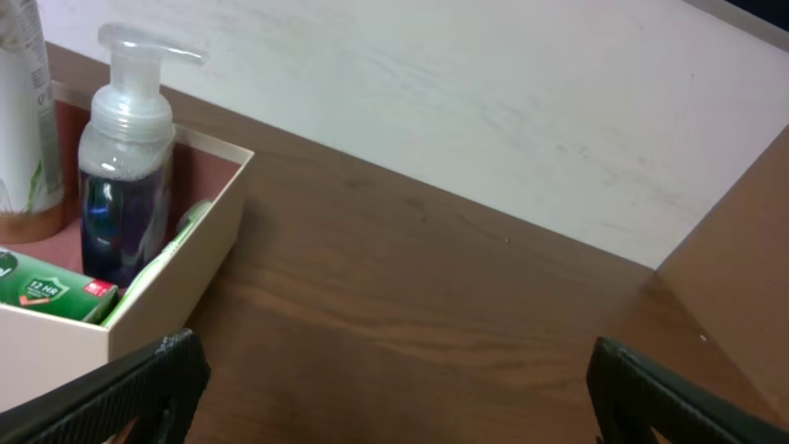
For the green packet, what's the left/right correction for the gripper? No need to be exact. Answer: Estimate: 0.19 meters to the left.
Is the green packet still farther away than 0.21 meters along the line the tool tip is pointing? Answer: no
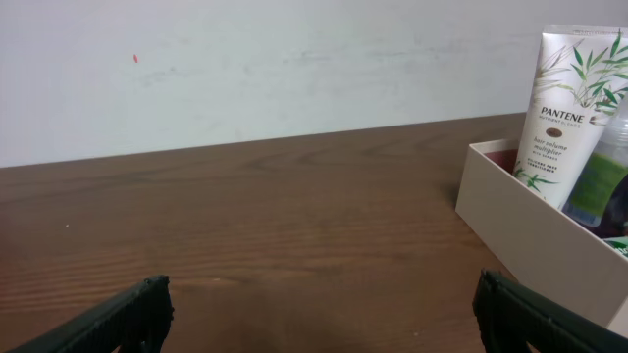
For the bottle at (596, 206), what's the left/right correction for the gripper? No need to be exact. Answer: Estimate: 0.29 meters to the right.
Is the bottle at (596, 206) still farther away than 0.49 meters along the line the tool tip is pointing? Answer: no
